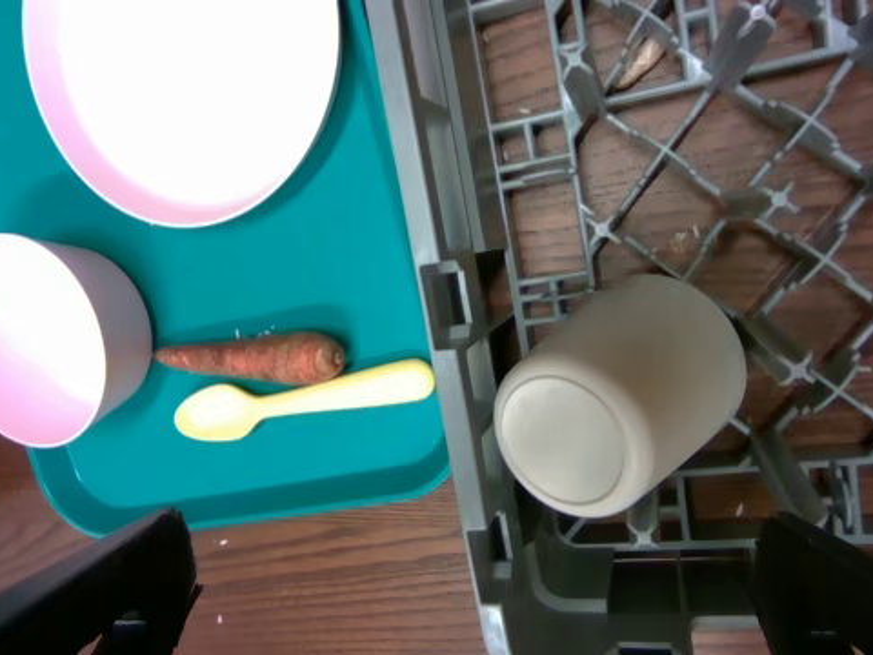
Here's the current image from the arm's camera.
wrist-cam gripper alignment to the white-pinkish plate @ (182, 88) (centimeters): 16 left, 6 up
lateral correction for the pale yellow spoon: left
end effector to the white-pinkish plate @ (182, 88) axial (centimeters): 27
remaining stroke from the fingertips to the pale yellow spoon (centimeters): 21
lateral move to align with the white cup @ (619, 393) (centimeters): 4 right
